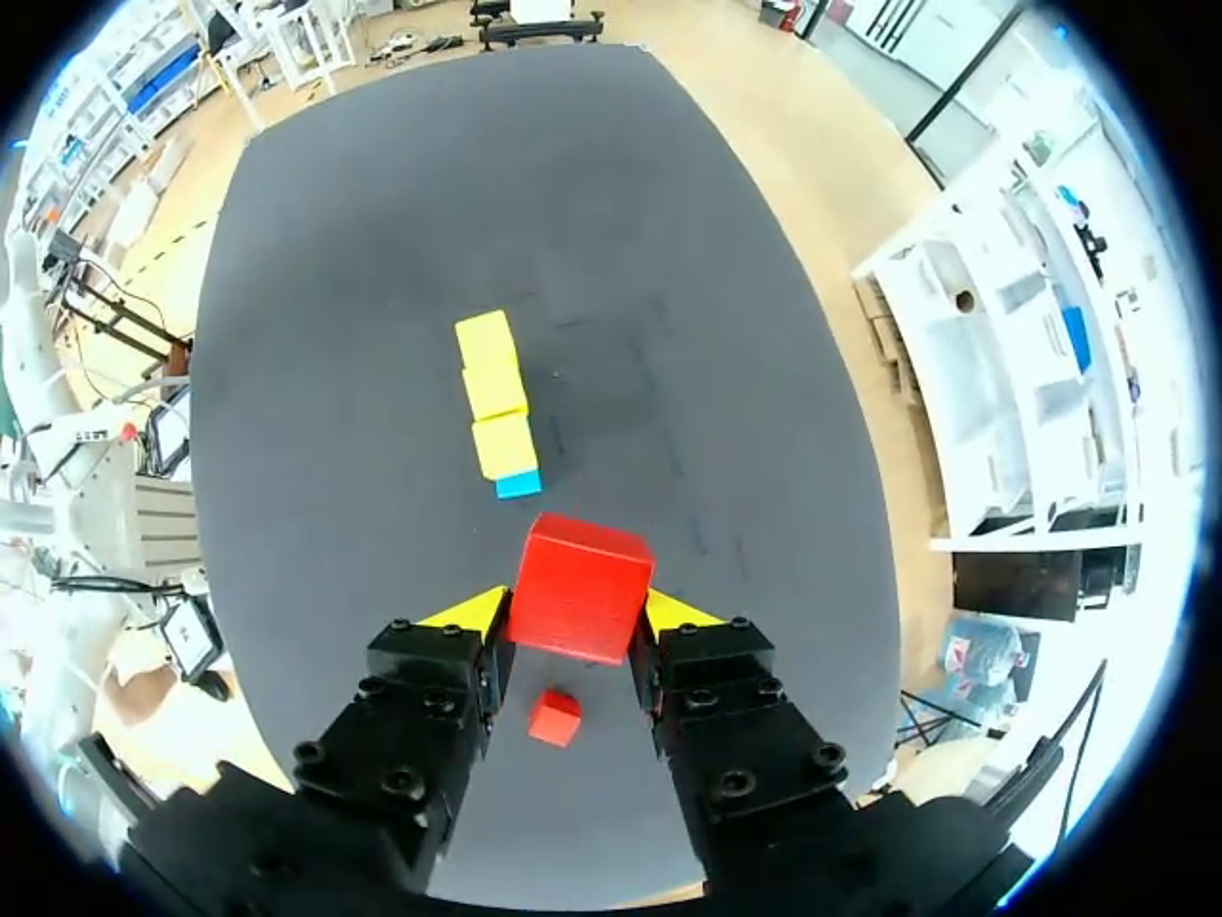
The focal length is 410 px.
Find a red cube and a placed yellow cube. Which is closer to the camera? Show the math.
Red cube: at (583, 577), depth ≈ 9.2 cm
Placed yellow cube: at (493, 383), depth ≈ 21.9 cm
Compare the depths: 9.2 < 21.9
Closer: red cube
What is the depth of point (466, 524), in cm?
29.0
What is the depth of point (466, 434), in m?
0.300
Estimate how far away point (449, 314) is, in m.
0.315
